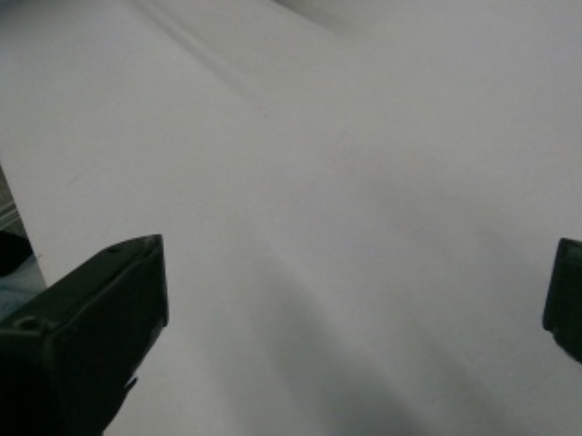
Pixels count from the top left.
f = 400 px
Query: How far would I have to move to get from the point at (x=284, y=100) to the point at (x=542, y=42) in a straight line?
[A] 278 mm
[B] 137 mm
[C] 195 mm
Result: B
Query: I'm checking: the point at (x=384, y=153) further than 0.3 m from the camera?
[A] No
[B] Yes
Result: A
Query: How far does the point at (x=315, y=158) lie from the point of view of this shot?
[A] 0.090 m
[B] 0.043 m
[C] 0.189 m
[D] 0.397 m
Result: C
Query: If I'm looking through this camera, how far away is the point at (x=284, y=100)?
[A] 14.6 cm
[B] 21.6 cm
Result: B
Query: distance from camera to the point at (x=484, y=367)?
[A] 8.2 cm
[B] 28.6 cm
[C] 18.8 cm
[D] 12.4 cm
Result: D
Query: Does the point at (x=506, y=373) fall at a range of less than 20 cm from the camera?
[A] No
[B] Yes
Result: B
